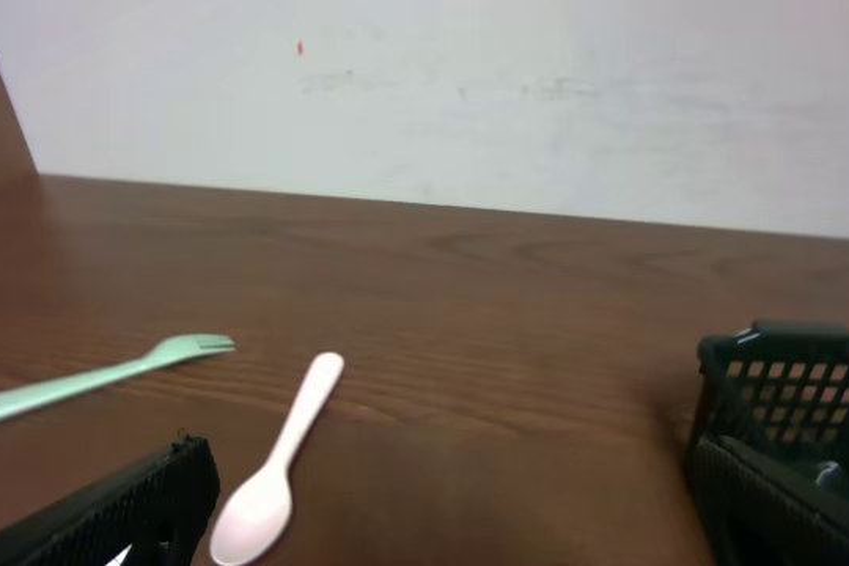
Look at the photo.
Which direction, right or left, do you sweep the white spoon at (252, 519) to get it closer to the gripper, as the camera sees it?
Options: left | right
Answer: right
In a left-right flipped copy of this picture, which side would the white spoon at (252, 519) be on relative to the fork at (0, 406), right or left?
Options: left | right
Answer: left
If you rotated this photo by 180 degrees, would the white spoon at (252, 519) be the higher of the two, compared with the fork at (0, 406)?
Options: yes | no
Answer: yes
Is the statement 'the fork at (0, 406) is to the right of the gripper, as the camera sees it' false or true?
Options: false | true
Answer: false
